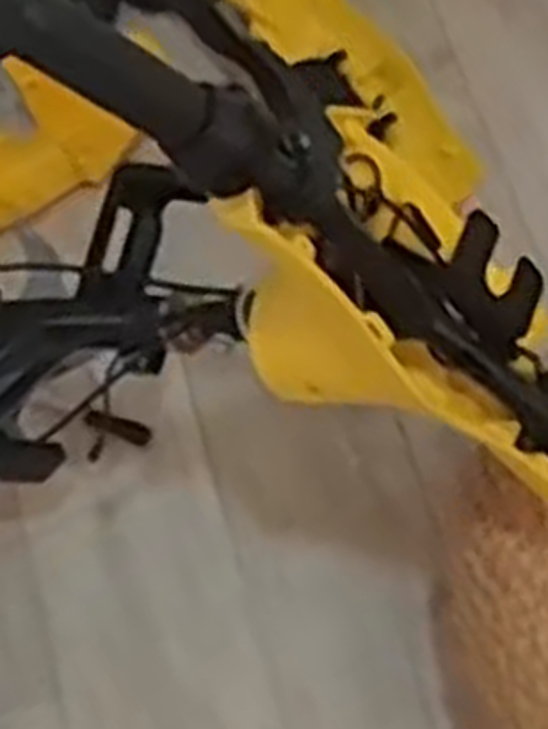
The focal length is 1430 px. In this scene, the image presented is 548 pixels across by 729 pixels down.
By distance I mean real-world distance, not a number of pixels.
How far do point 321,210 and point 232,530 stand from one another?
740 mm

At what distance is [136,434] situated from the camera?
4.812 feet

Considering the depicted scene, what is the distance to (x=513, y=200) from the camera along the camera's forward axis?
1.557 m

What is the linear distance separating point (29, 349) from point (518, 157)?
64.6cm

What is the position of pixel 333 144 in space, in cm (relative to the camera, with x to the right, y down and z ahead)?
(3.3, -12.0, 77.6)

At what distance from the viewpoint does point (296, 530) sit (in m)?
1.450

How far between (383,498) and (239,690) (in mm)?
237

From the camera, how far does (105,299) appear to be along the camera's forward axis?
104.9 centimetres

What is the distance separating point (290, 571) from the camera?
1.435m

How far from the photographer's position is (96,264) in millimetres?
1060

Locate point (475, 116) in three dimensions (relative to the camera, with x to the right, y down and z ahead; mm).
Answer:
(229, -282, 1604)

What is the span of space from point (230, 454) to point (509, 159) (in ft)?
1.484

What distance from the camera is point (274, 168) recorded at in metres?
0.731

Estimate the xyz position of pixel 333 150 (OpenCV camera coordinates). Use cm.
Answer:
(3.3, -11.7, 77.4)

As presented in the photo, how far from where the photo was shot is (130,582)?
56.66 inches

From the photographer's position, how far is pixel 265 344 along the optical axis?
88.5 cm

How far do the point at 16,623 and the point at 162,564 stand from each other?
153mm
